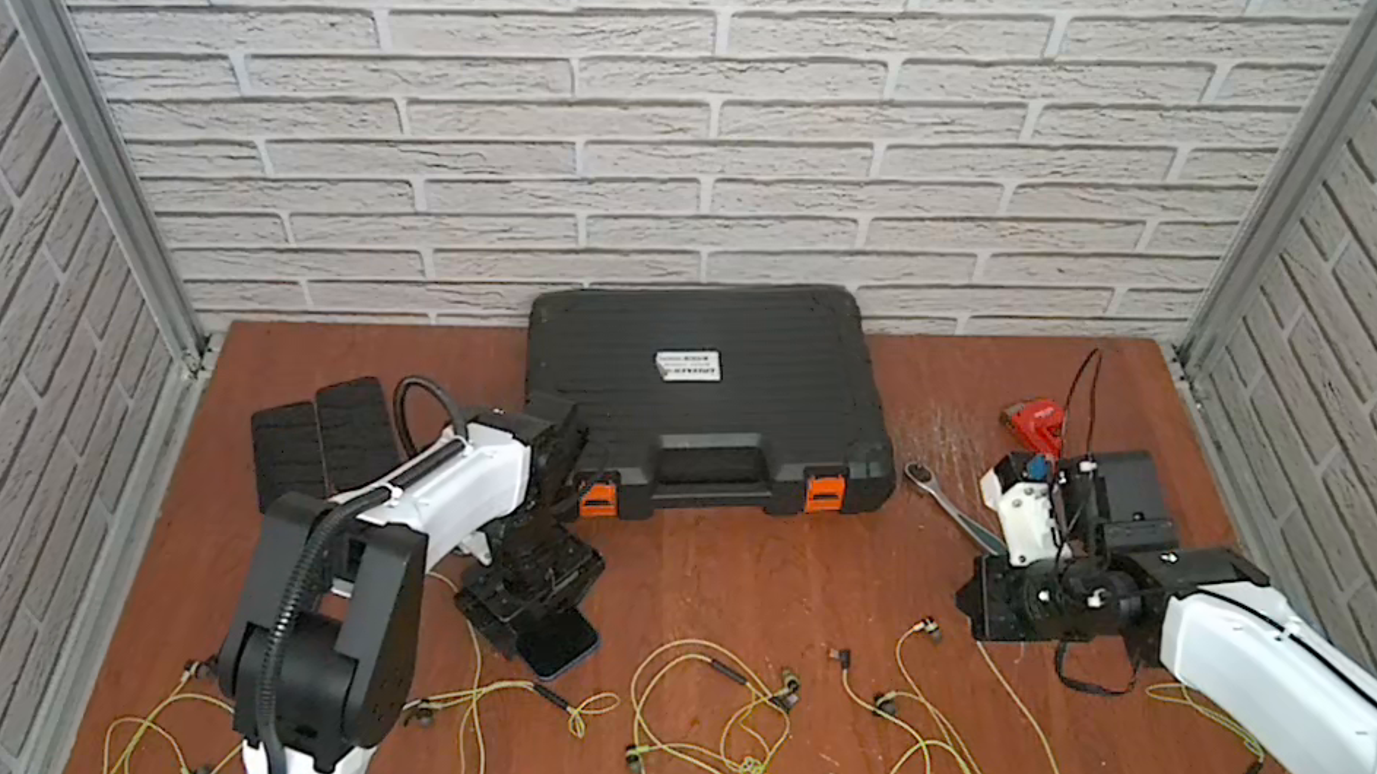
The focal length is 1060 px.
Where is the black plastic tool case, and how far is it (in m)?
(754, 386), 1.099 m
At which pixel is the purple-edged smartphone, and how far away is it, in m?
(288, 462), 1.112 m
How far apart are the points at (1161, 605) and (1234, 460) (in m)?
0.69
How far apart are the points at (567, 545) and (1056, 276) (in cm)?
66.3
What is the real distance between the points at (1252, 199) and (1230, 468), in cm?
29.7
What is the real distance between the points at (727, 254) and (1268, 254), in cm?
57.3
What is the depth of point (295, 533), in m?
0.59
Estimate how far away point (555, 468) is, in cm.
81.6
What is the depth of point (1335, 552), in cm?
103.1
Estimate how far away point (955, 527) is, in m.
1.07
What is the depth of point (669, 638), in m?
0.99
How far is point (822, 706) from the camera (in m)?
0.95
